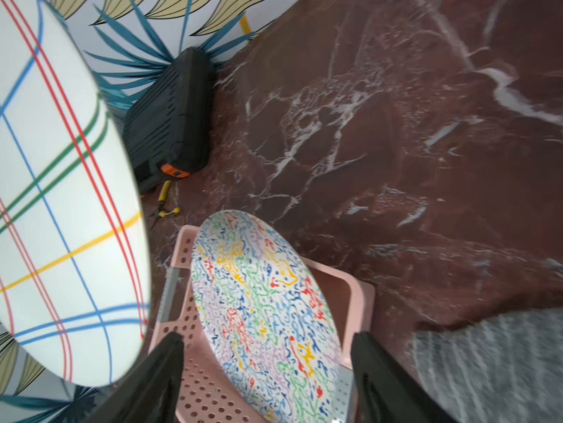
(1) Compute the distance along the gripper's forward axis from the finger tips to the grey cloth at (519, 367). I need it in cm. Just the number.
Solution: 3.8
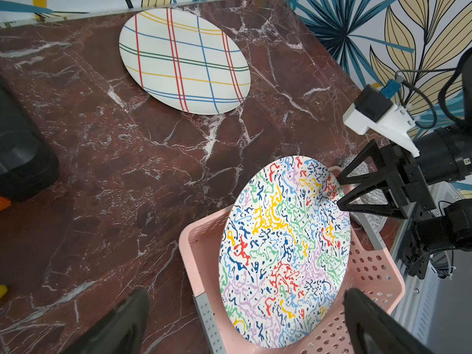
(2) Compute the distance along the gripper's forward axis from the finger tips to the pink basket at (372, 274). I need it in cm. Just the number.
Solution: 18.2
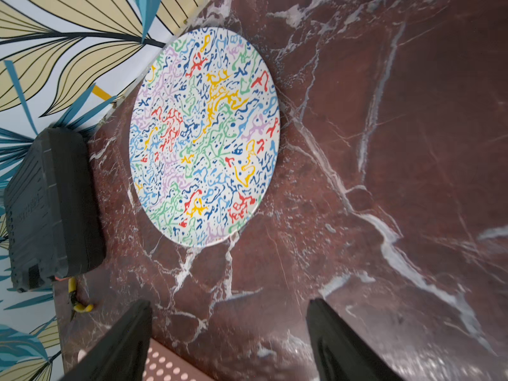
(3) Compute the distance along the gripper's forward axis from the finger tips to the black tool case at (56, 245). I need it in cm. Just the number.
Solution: 23.4
